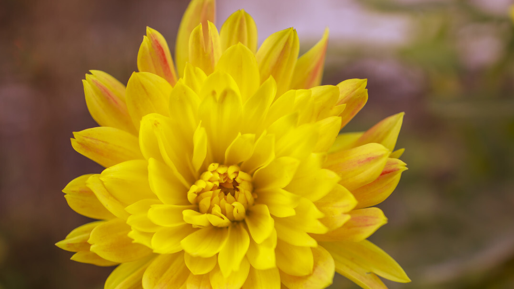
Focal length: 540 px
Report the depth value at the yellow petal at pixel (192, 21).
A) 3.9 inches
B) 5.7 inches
B
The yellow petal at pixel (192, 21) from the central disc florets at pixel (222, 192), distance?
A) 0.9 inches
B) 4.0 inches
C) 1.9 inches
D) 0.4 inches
C
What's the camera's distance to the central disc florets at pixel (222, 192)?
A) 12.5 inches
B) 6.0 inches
B
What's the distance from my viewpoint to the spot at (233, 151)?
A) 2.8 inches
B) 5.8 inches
B
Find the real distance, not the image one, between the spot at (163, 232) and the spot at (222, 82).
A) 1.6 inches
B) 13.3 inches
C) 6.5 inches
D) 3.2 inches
A
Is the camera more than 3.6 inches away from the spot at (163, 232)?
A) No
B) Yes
B
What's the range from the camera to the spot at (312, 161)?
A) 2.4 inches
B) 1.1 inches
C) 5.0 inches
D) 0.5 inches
C
